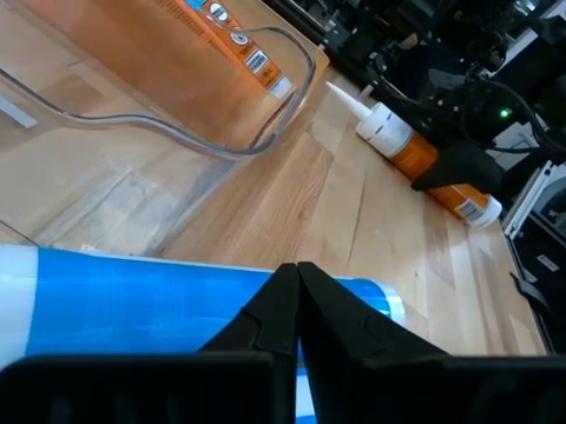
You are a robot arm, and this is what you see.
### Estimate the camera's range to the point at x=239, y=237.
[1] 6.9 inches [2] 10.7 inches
2

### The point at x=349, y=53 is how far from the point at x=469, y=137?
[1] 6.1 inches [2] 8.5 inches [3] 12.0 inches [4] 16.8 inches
3

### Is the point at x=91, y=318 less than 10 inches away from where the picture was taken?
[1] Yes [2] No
1

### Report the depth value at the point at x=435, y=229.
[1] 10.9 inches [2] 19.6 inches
2

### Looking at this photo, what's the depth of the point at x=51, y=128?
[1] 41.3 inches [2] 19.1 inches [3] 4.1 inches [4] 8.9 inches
4

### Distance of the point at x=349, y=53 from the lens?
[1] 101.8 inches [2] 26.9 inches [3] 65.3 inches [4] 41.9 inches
2

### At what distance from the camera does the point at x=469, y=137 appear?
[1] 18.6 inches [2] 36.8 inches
1

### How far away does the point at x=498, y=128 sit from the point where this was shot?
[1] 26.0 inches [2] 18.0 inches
2

